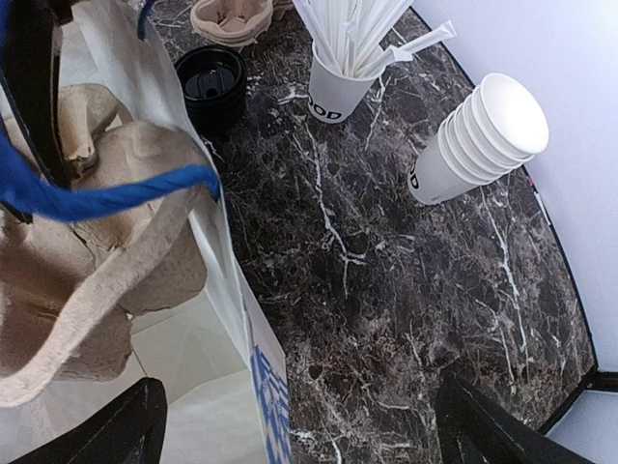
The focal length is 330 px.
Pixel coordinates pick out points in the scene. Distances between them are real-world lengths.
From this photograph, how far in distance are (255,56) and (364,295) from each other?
37.3cm

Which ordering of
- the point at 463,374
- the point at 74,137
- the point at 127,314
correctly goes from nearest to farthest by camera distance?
the point at 127,314
the point at 74,137
the point at 463,374

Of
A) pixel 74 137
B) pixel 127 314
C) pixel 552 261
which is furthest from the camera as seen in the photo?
pixel 552 261

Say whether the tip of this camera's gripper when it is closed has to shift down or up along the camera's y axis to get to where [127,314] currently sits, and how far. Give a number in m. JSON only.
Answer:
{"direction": "up", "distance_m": 0.027}

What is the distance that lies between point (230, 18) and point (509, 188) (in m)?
0.517

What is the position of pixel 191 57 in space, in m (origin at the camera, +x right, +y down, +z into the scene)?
(-0.127, -0.206, 0.339)

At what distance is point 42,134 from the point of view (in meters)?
0.093

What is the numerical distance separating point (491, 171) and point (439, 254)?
6.01 inches

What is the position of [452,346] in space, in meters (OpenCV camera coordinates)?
(0.198, 0.147, 0.381)

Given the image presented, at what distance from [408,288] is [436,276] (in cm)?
4.5

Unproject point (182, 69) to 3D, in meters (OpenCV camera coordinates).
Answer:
(-0.137, -0.191, 0.339)

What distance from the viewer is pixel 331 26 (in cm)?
31.9

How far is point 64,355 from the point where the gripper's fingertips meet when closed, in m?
0.069

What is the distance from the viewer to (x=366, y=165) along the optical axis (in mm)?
426

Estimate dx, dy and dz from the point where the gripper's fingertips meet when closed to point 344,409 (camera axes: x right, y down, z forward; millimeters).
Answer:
(51, 152, 249)

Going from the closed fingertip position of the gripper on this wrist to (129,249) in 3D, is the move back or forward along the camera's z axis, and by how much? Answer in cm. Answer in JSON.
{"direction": "back", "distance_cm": 2.7}

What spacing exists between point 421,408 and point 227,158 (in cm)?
39.7

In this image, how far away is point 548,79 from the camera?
385 millimetres

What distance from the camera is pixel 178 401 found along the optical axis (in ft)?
1.039

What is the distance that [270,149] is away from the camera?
1.347ft

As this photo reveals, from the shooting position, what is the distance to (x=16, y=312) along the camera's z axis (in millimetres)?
86

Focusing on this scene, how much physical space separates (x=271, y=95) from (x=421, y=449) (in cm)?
51.3

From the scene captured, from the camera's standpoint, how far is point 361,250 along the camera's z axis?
1.294 feet

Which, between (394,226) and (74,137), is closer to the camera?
(74,137)

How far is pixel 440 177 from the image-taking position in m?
0.346

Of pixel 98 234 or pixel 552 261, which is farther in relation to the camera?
pixel 552 261

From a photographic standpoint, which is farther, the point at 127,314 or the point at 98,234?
the point at 98,234
